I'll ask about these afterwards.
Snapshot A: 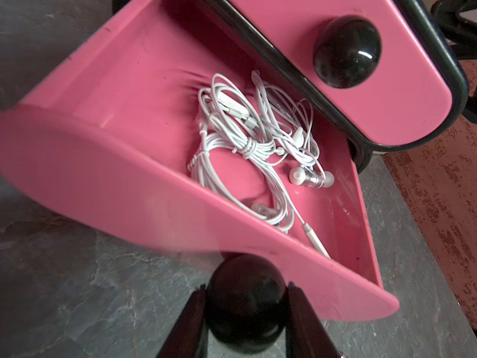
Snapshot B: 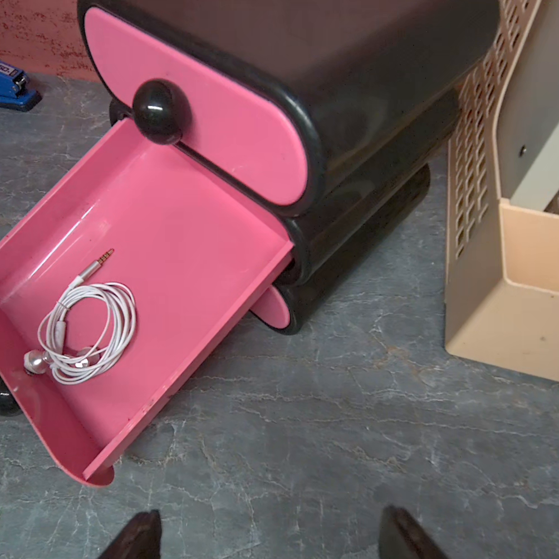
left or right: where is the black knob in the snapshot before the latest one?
right
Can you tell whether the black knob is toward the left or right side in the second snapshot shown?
left
